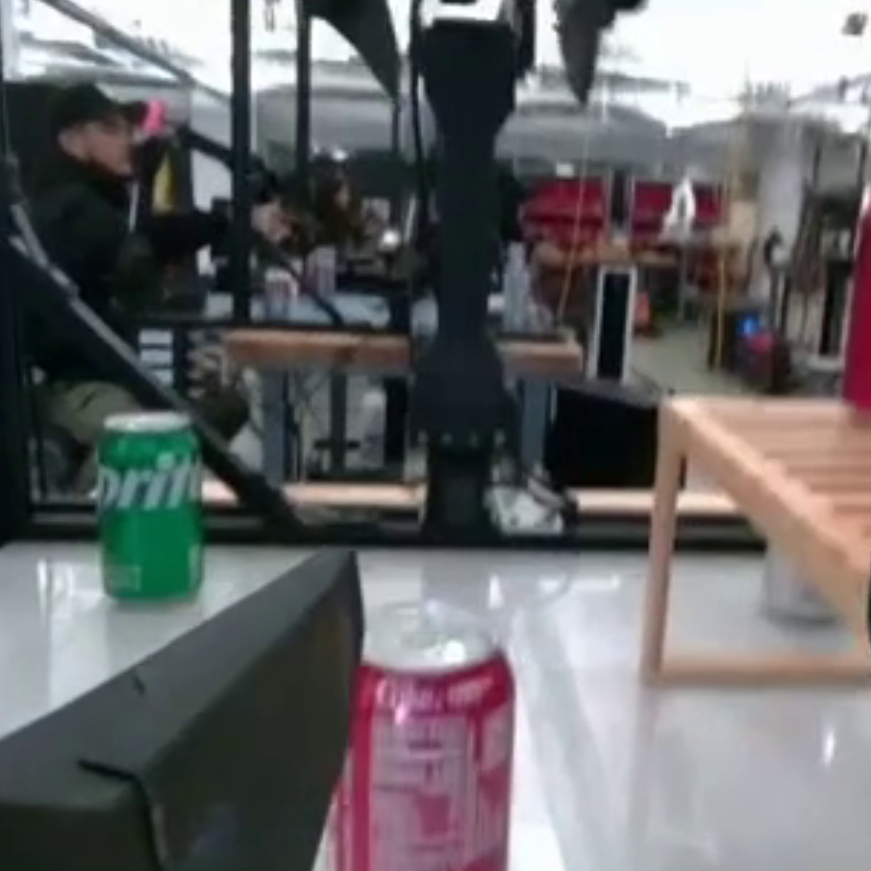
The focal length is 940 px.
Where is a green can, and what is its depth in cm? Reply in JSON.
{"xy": [151, 552], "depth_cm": 62.8}
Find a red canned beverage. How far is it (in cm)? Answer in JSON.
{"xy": [428, 777], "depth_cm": 30.6}
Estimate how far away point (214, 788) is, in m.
0.067
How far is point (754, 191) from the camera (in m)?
4.659
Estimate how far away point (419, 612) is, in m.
0.338
